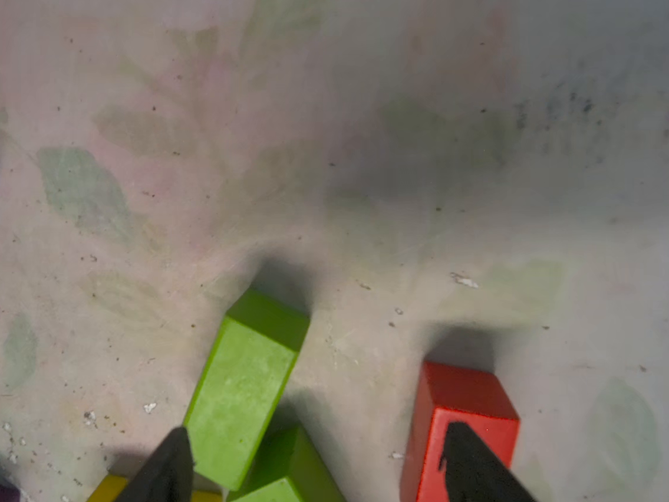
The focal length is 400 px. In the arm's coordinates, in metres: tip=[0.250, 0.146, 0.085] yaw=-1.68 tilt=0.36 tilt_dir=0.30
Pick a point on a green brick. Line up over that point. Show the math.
Green brick: pixel (254, 352)
Going straight down, the gripper lands at: (334, 313)
Offset right in the picture ~ -0.026 m
Offset up in the picture ~ -0.004 m
Picture right, in the arm's axes = (cos(yaw), sin(yaw)) = (cos(-1.68), sin(-1.68)) = (-0.109, -0.994)
Picture up, in the arm's axes = (-sin(yaw), cos(yaw)) = (0.994, -0.109)
Move = offset right * picture right + offset up * picture up = -0.026 * (-0.109, -0.994) + (-0.004) * (0.994, -0.109) = (-0.001, 0.026) m
Goal = tip + move = (0.250, 0.146) + (-0.001, 0.026) = (0.249, 0.172) m
Distance to move = sqrt((-0.001)**2 + 0.026**2) = 0.026 m
Lined up before the move (within 0.02 m)? 0.026 >= 0.02, so no
